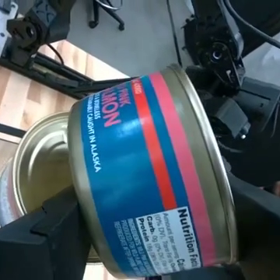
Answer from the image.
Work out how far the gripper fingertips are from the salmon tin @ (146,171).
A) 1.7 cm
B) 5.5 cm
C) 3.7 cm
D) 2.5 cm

C)

